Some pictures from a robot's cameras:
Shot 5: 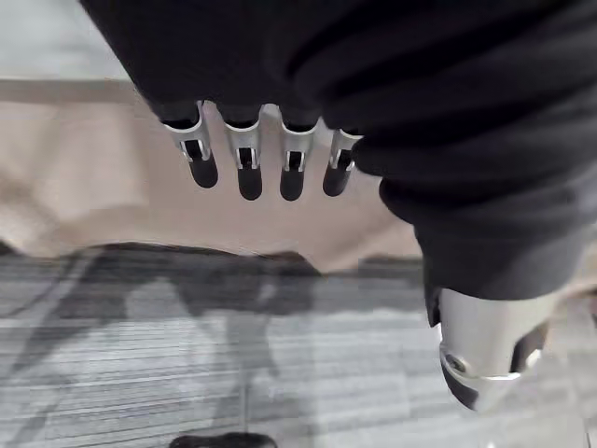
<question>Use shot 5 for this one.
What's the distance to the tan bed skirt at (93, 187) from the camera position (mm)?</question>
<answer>roughly 227 millimetres</answer>
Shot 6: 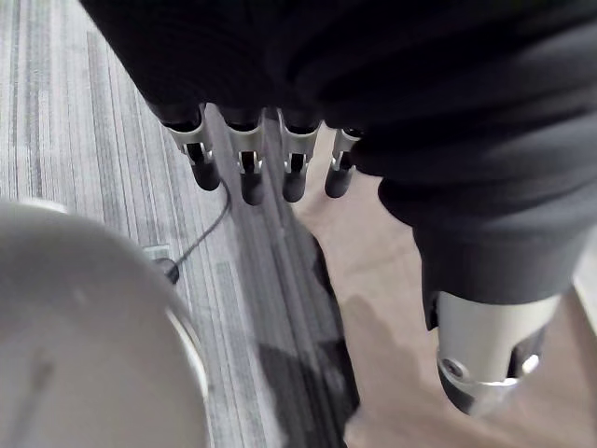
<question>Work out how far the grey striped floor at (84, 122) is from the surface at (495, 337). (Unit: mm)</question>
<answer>roughly 806 millimetres</answer>
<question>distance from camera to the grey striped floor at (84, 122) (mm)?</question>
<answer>roughly 615 millimetres</answer>
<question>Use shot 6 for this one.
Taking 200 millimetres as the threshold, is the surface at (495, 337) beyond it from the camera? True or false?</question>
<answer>false</answer>
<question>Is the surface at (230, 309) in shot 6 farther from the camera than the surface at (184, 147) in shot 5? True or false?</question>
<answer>true</answer>
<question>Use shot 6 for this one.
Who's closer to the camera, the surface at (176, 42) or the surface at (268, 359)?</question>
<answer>the surface at (176, 42)</answer>
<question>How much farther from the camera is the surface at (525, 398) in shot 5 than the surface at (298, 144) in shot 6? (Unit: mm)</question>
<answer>508 millimetres</answer>
